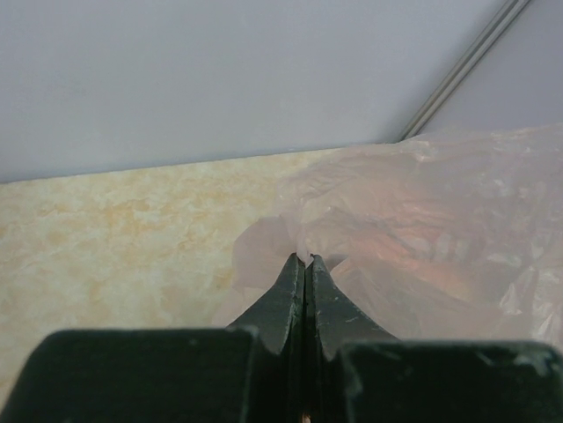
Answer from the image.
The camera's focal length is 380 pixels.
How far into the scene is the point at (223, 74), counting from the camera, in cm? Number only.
62.6

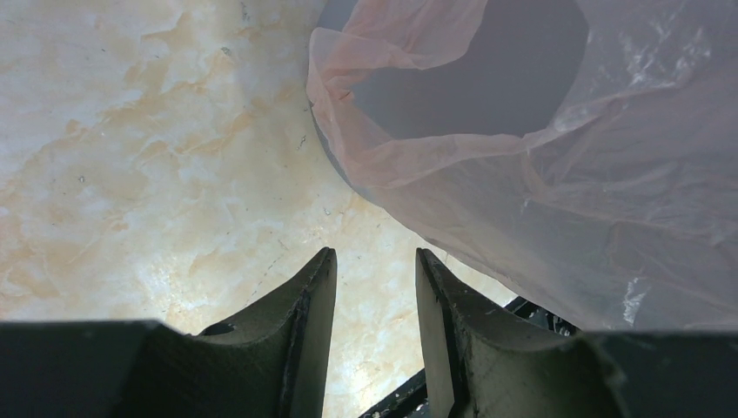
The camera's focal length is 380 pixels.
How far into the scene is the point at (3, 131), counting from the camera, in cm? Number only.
16.9

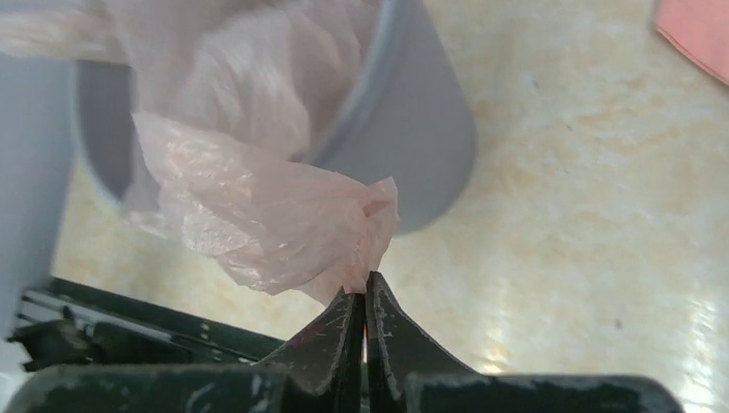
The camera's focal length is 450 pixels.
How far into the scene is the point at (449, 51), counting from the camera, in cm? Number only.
48.3

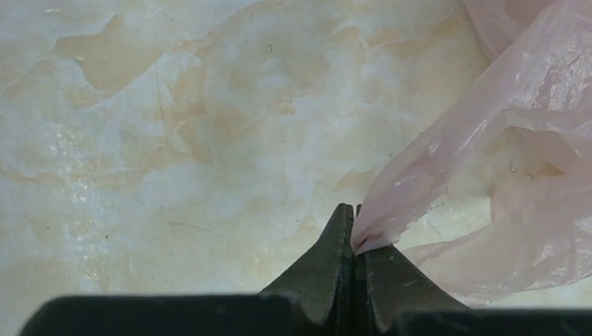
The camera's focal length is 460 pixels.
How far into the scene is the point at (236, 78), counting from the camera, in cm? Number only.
21.2

